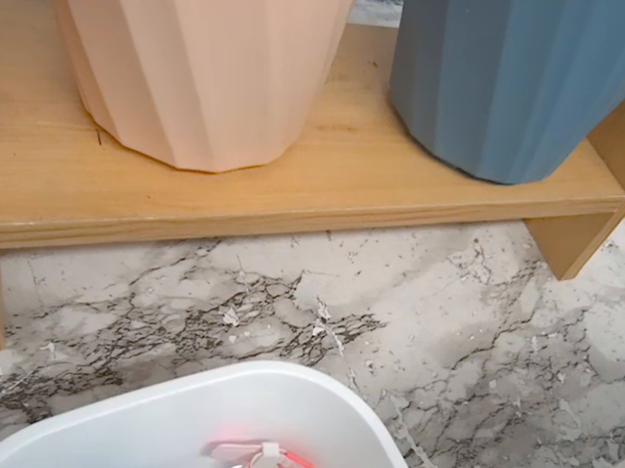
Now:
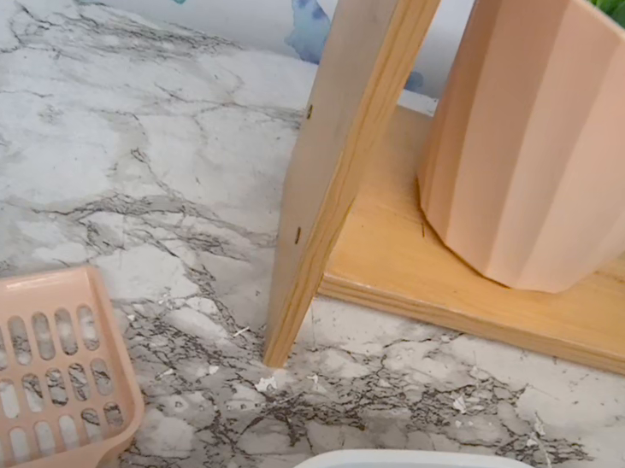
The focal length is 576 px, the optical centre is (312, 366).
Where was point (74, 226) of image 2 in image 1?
out of view
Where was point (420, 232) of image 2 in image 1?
[95, 141]
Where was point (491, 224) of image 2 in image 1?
[148, 104]
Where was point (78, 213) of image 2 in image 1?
out of view
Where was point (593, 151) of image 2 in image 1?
out of view
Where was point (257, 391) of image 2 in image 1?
out of view
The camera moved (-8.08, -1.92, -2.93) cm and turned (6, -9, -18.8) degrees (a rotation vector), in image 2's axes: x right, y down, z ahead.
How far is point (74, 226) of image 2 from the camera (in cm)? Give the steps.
In image 1: out of view, so can't triangulate
Estimated depth ≈ 33.6 cm
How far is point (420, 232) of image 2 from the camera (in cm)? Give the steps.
In image 1: (95, 141)
Lens distortion: small, but non-square pixels can throw off triangulation
Estimated depth ≈ 30.2 cm
